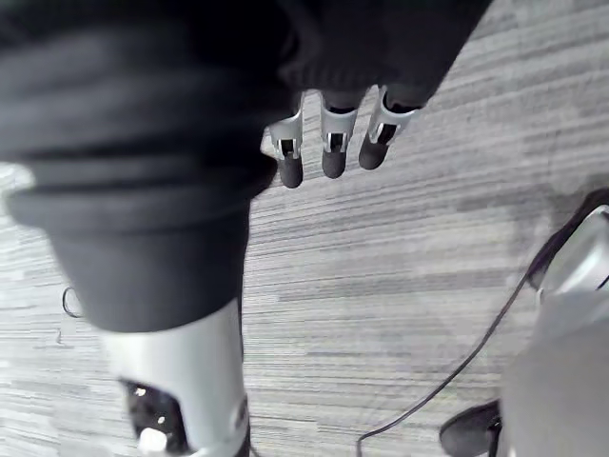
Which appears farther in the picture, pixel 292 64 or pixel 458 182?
pixel 458 182

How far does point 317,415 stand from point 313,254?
1.042 feet

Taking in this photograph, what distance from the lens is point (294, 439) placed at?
1.911 ft

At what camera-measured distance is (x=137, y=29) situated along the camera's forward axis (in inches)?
1.67

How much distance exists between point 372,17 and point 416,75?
0.087ft

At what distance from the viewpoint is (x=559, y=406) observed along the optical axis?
229 millimetres

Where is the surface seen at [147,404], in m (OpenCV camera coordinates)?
(-0.039, 0.043, 0.074)

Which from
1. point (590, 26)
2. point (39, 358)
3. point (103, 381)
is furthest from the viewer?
point (39, 358)

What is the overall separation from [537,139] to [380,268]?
314 millimetres

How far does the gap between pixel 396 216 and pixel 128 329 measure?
0.50m

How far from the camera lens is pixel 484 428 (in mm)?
462

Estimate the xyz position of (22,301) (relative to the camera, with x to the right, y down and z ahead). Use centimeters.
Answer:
(-98.0, 21.8, 101.3)

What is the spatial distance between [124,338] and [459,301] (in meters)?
0.52

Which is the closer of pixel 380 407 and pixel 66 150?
pixel 66 150

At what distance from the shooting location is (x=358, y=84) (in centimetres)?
7.5

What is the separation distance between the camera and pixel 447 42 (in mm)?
66

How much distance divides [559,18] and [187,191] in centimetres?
65.9

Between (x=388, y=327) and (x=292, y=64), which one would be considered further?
(x=388, y=327)

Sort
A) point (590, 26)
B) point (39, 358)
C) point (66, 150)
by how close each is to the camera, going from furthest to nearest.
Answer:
point (39, 358) → point (590, 26) → point (66, 150)

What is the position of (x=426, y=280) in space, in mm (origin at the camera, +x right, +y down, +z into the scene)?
(225, 69, 496)

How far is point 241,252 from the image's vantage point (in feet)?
0.27

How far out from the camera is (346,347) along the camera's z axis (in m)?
0.54

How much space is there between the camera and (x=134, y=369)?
0.236 feet
